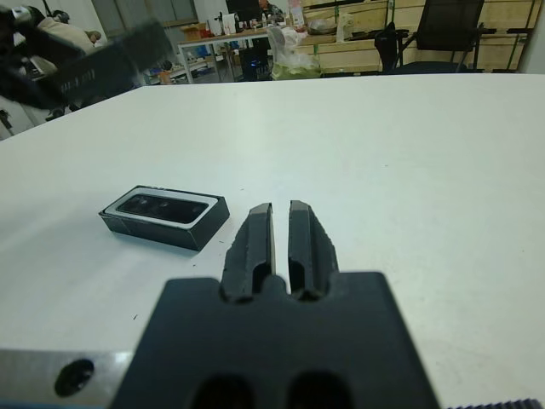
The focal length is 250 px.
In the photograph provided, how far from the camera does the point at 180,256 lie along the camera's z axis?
0.20 meters

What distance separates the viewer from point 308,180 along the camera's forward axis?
10.53 inches

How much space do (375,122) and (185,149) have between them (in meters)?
0.28

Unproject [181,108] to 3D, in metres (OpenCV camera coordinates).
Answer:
(-0.225, -0.248, 0.570)

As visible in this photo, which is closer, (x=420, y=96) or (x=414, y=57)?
(x=420, y=96)

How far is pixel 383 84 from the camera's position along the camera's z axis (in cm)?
50.7

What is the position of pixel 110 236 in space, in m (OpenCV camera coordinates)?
(-0.159, 0.017, 0.235)

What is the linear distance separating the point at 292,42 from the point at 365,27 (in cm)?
69.6

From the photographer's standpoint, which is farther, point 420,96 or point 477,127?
point 420,96

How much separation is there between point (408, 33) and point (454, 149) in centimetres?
224.7

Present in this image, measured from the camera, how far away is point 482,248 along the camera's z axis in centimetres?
17.1

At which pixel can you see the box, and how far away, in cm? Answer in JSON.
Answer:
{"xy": [167, 218], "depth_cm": 20.9}

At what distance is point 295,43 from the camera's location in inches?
89.47

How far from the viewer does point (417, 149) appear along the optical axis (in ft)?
0.94

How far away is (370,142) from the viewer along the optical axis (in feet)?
1.04

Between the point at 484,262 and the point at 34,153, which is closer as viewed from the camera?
the point at 484,262

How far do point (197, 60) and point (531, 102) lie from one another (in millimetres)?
4536

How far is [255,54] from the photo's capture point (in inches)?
141.34
